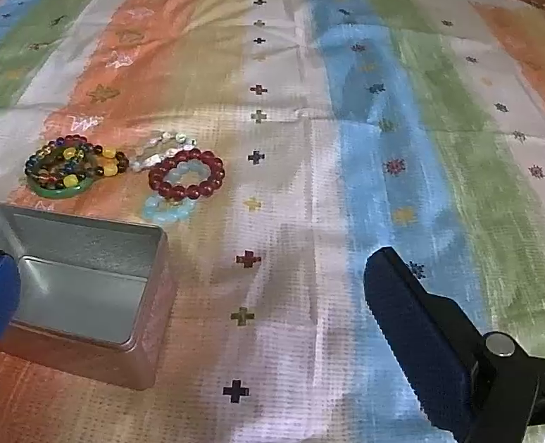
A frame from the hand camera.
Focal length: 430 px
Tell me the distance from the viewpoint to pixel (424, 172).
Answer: I'd say 42 cm.
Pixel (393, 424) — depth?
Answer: Roughly 27 cm from the viewpoint.
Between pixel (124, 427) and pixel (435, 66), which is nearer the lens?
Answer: Pixel (124, 427), I think.
